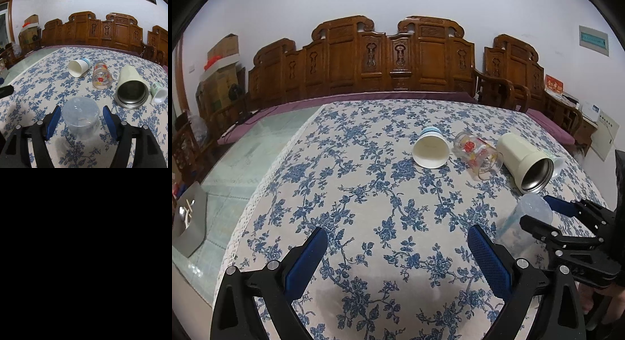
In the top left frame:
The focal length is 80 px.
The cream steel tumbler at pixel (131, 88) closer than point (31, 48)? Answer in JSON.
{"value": true}
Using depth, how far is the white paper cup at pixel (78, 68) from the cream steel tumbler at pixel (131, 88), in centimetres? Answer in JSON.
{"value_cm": 19.7}
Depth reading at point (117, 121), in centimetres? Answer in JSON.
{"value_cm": 7.8}
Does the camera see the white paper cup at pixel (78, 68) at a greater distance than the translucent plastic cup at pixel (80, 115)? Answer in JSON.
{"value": true}
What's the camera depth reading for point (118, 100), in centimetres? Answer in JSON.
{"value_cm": 19.8}
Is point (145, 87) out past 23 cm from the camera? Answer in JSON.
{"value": false}
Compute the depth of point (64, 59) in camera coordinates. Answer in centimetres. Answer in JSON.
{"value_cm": 48.3}
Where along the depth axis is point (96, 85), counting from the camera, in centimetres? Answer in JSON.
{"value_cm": 26.1}
